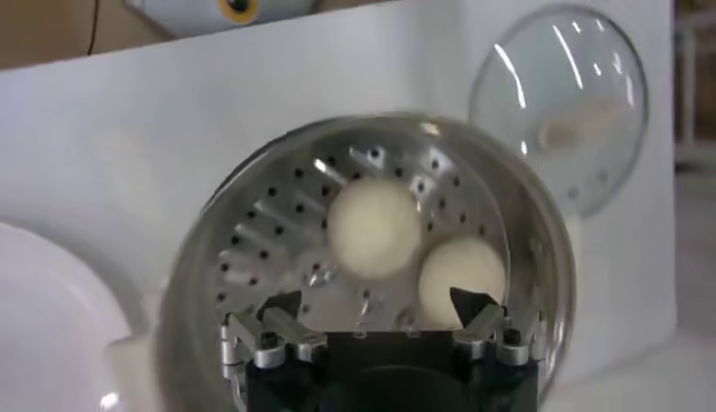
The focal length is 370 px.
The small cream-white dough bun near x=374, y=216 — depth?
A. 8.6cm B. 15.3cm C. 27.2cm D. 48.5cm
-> C
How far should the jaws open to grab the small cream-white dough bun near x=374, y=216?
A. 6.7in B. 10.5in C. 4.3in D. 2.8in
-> D
